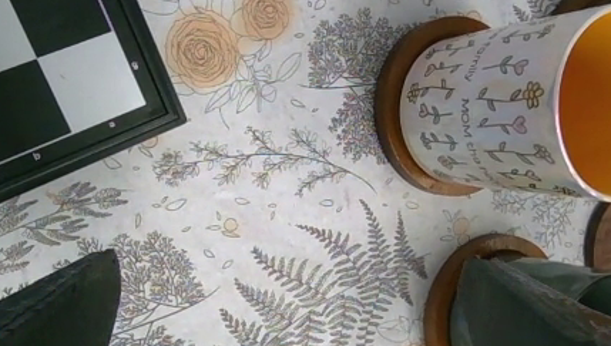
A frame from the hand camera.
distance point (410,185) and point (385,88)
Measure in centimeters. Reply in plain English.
Point (410,185) and point (385,88) sit about 6.4 cm from each other.
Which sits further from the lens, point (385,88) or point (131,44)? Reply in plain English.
Between point (385,88) and point (131,44), the one that lies farther from the camera is point (385,88).
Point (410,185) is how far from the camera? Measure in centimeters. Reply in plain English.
The picture puts point (410,185) at a depth of 37.8 cm.
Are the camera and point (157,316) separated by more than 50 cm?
nope
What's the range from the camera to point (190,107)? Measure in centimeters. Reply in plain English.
The estimated depth of point (190,107) from the camera is 31.7 cm.
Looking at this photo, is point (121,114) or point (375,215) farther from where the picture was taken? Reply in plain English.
Between point (121,114) and point (375,215), the greater distance from the camera belongs to point (375,215).
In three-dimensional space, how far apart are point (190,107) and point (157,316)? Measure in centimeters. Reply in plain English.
The distance of point (190,107) from point (157,316) is about 11.0 cm.
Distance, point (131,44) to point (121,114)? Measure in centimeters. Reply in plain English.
Point (121,114) lies at a distance from point (131,44) of about 3.2 cm.
